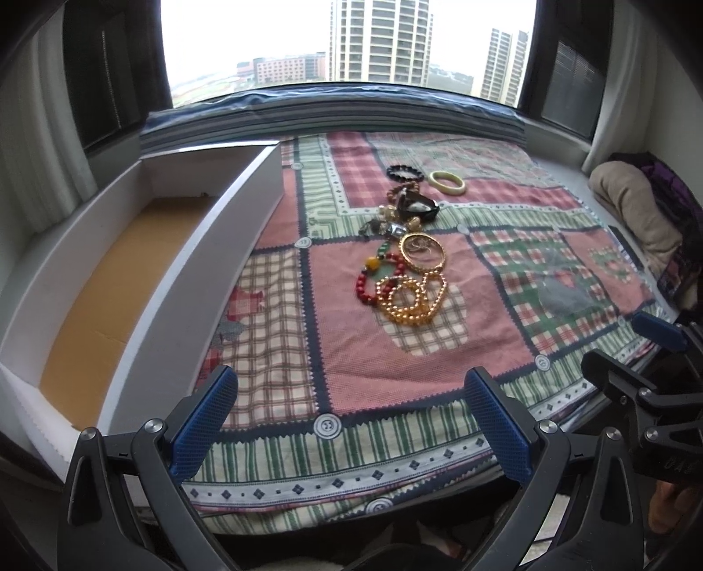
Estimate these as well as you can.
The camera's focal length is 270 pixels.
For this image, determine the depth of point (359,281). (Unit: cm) 31.7 centimeters
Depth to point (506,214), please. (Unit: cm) 43.7 centimeters
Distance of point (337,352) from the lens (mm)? 263 millimeters
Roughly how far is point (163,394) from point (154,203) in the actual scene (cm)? 43.6 centimeters
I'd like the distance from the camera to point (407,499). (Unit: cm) 17.2 centimeters
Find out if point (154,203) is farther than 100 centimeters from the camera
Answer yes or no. no
